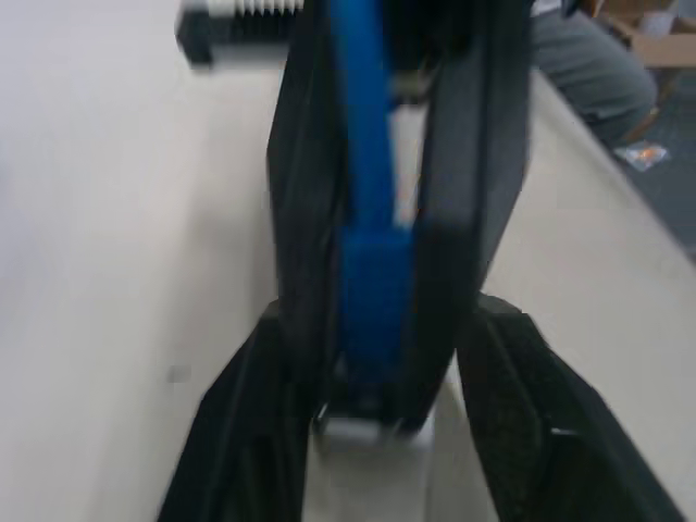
depth of pixel (x=551, y=106): 8.6 inches
viewer distance to pixel (x=352, y=394): 3.0 inches
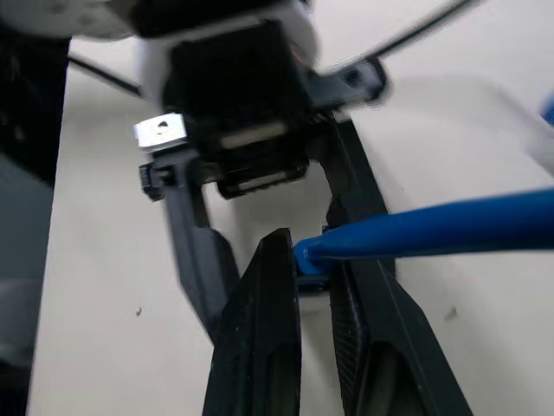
depth of pixel (x=255, y=36): 4.1 inches
viewer distance to pixel (x=93, y=130): 8.5 inches
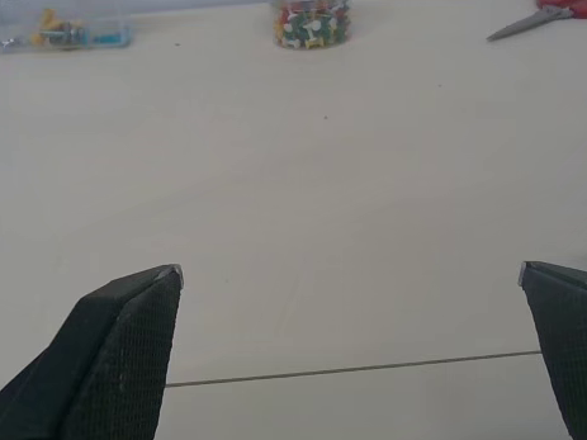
depth of pixel (x=529, y=20): 17.8 inches
viewer distance to pixel (x=122, y=355): 2.8 inches
